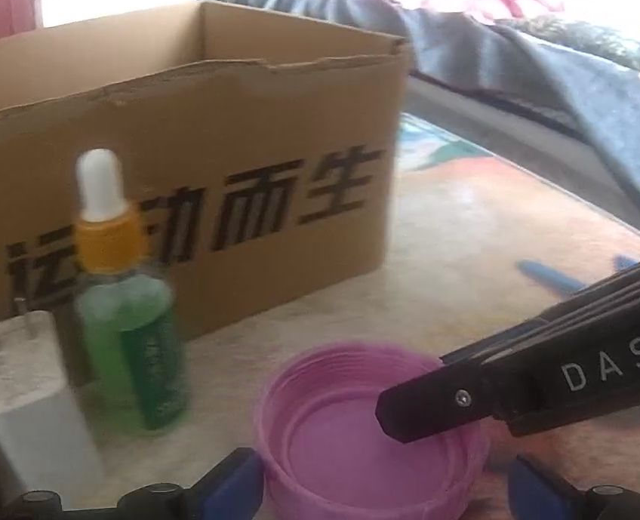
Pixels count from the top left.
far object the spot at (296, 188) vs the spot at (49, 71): the spot at (49, 71)
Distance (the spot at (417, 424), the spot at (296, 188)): 11 centimeters
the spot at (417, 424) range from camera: 14 centimeters
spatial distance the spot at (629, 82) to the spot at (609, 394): 41 centimeters
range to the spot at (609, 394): 10 centimeters
